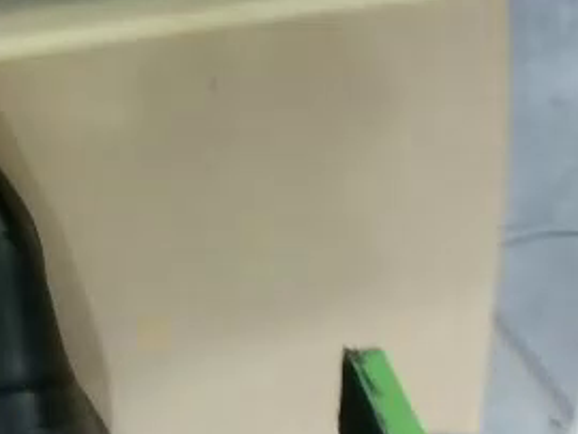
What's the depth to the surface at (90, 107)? 35.8 cm
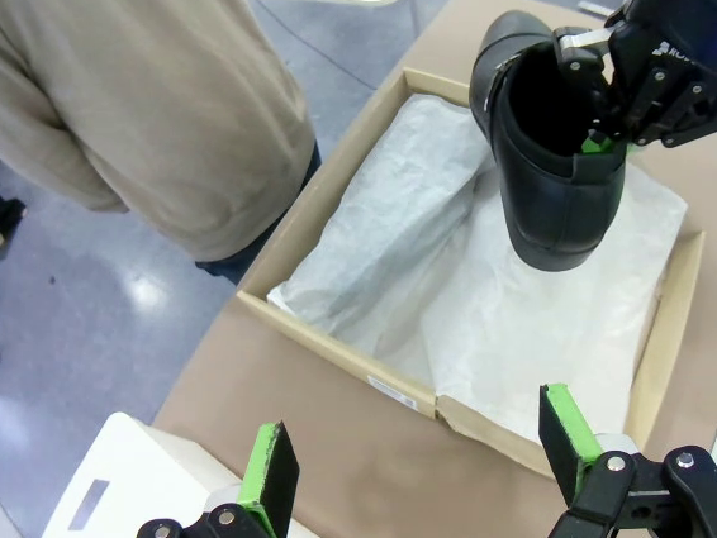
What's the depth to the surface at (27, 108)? 41.1 cm
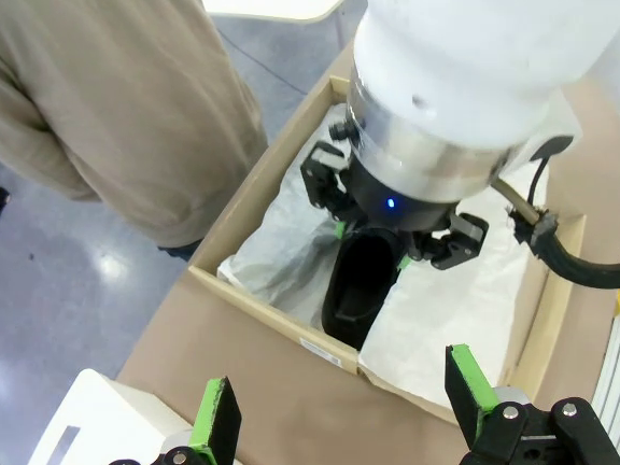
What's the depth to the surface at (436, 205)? 19.9 cm
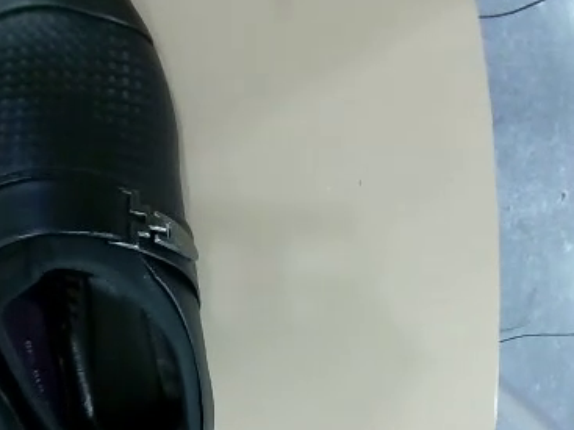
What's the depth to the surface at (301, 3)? 26.1 cm
